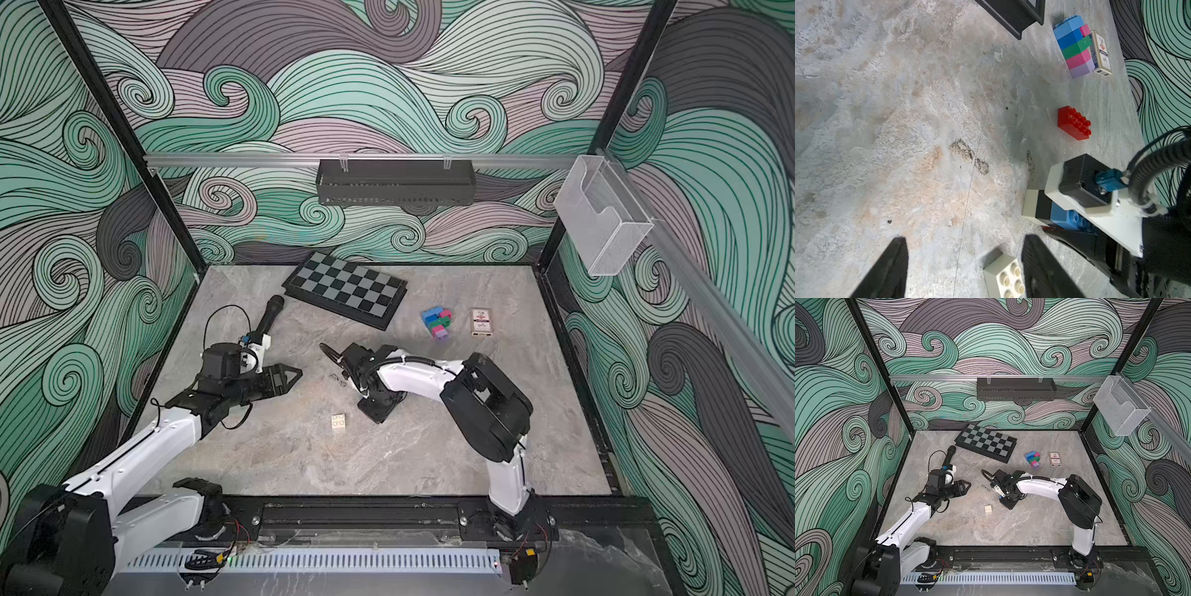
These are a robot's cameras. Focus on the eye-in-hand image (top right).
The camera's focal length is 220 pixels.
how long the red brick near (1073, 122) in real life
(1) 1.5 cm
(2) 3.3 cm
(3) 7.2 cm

(3)

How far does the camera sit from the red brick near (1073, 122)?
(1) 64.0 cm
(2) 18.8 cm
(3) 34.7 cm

(3)

